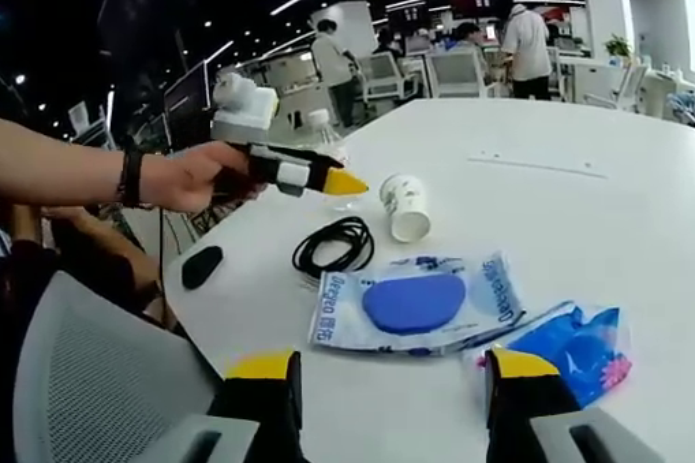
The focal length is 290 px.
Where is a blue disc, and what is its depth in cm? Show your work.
Position in the image: (407, 305)
Edge pixels: (364, 311), (463, 299)
Span in pixels = √((463 − 364)² + (311 − 299)²) = 100 px
Real span ≈ 10.2 cm
Depth = focal length × real span ÷ span in pixels = 290 × 10.2 ÷ 100 = 29.6 cm
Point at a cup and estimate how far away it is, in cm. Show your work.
Position in the image: (402, 194)
Edge pixels: (396, 176), (416, 241)
Span in pixels = √((416 − 396)² + (241 − 176)²) = 68 px
Real span ≈ 9.5 cm
Depth = focal length × real span ÷ span in pixels = 290 × 9.5 ÷ 68 = 40.5 cm
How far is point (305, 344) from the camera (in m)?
0.282
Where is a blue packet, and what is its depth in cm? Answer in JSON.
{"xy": [578, 344], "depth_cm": 18.9}
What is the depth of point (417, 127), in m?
0.817
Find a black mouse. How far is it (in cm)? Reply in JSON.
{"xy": [204, 262], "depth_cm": 43.5}
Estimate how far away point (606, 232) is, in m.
0.307
